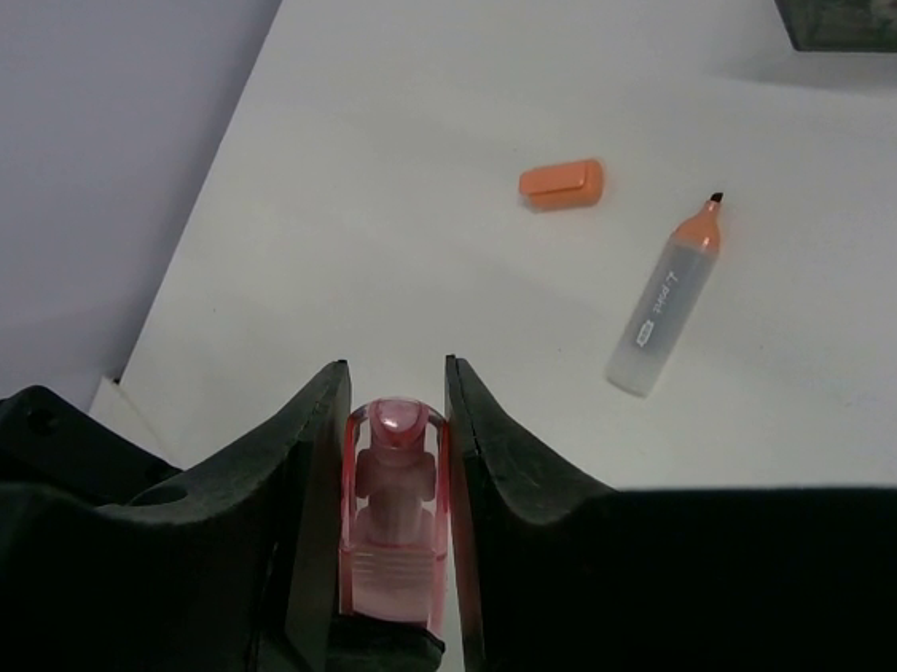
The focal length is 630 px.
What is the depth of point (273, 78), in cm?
57.3
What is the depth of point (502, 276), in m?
0.37
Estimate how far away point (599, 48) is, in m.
0.37
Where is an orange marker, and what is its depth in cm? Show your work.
Location: (677, 281)
Endpoints: (624, 389), (720, 193)
Size in pixels = √((720 - 624)² + (389 - 193)²) = 218 px
Physical size ≈ 10.4 cm
Depth = focal length · physical size / size in pixels = 630 · 10.4 / 218 = 30.1 cm
